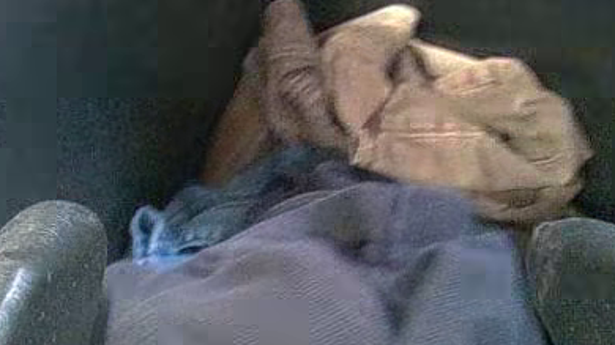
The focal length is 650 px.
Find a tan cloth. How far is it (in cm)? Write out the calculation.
Position in the image: (418, 111)
Endpoints: (240, 85), (580, 131)
Size in the image = sqrt((580 - 240)^2 + (131 - 85)^2) = 343 px
Physical size: about 18.9 cm
Distance from the camera = focal length * physical size / size in the image = 650 * 18.9 / 343 = 35.8 cm
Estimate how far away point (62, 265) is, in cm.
8.2
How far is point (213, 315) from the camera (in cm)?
10.9
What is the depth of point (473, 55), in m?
0.348
